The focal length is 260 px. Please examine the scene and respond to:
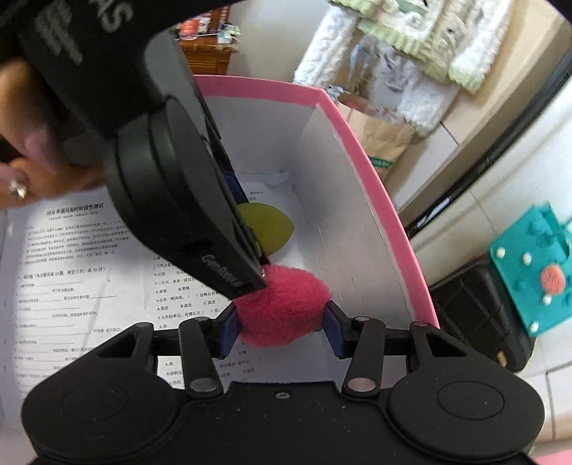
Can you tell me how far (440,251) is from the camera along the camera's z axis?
0.872m

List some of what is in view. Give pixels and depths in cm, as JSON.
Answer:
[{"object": "sponge", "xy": [271, 229], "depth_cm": 17.7}]

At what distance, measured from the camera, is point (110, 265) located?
174 millimetres

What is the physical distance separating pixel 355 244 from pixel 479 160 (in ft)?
1.945

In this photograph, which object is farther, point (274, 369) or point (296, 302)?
point (274, 369)

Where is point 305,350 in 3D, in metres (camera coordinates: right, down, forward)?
(0.017, 0.075, 0.188)

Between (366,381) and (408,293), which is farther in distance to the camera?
(408,293)

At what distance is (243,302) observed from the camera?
133 mm

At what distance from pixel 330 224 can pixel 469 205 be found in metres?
0.812

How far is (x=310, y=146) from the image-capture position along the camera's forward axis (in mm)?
192

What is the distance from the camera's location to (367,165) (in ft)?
0.467

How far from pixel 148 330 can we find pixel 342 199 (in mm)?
133

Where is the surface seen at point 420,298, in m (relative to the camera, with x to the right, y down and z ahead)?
(0.066, 0.024, 0.114)

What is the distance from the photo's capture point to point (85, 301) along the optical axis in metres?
0.155

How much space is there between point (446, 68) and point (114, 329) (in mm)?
981

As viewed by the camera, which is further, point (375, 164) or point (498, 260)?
point (375, 164)

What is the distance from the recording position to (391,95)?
1006 mm

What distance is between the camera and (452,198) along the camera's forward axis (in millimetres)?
784
